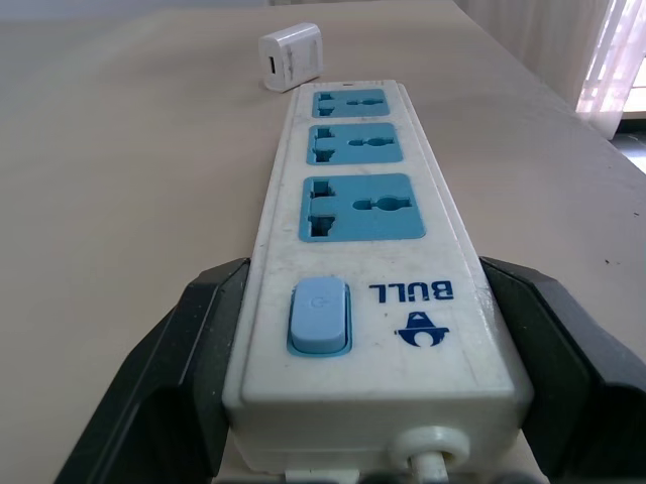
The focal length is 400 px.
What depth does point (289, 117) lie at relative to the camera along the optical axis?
172 mm

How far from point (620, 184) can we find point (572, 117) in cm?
7.4

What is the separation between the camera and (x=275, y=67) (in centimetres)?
27.8

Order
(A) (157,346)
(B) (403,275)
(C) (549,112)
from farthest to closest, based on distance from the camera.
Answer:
(C) (549,112), (B) (403,275), (A) (157,346)

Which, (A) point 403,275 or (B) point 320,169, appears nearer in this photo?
(A) point 403,275

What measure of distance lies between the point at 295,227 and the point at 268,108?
0.181m

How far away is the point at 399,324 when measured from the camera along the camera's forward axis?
0.078 m

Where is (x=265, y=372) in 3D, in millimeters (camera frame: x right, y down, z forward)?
(-10, 23, 71)

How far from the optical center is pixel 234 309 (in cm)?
8.3

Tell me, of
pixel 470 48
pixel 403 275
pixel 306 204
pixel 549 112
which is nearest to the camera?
pixel 403 275

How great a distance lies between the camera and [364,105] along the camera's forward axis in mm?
179

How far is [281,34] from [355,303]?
24.8 centimetres

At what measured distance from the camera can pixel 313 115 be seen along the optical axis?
0.171m

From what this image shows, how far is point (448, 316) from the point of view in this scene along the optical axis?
0.078 m

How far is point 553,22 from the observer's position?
3.600 feet

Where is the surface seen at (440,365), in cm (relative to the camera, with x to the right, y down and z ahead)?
(2.1, 2.2, 7.1)

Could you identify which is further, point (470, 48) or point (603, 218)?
point (470, 48)

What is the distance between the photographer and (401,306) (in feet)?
0.267

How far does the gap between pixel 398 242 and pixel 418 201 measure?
21 mm

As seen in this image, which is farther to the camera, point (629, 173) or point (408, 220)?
point (629, 173)

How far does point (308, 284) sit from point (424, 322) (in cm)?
2.5

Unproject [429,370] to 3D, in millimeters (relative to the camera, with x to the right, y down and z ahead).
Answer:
(19, 23, 71)
